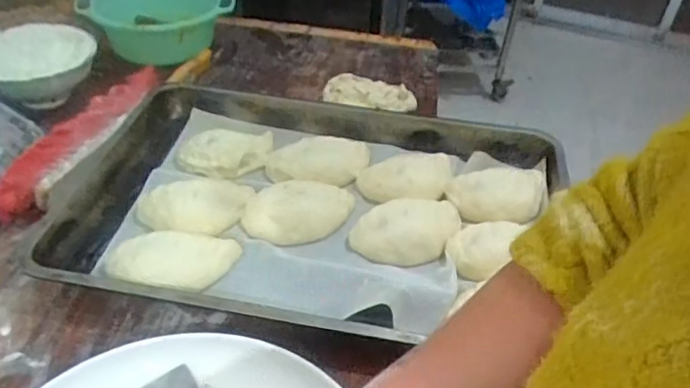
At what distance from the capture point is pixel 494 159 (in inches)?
31.09

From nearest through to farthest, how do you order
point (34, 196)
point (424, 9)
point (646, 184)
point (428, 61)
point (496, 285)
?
1. point (646, 184)
2. point (496, 285)
3. point (34, 196)
4. point (428, 61)
5. point (424, 9)

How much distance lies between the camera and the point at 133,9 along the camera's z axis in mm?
948

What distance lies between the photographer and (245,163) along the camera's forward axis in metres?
0.757

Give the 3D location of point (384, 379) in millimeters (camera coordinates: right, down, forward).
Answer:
(22, 101, 316)

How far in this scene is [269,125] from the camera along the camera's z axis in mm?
828

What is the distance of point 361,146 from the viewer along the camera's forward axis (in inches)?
30.37

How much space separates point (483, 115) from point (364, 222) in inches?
70.38

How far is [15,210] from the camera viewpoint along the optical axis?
666mm

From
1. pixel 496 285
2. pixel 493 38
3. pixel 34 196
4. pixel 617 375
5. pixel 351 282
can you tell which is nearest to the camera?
pixel 617 375

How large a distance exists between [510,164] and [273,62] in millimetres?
426

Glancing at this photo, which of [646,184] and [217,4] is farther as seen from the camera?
[217,4]

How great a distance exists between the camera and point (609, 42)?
244.7 centimetres

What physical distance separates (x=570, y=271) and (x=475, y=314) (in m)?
0.056

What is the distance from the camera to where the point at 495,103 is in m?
2.357

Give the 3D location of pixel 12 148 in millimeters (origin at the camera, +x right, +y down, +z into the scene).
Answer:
(-409, -56, 716)

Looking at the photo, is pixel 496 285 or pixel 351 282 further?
pixel 351 282

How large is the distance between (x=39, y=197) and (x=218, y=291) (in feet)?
0.831

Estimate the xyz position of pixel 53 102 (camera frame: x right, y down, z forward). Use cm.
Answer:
(-41.4, -13.1, 83.1)

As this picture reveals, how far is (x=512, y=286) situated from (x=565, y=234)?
0.040m

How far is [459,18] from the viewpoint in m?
2.205

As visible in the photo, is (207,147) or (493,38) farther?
(493,38)

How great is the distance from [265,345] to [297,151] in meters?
0.287
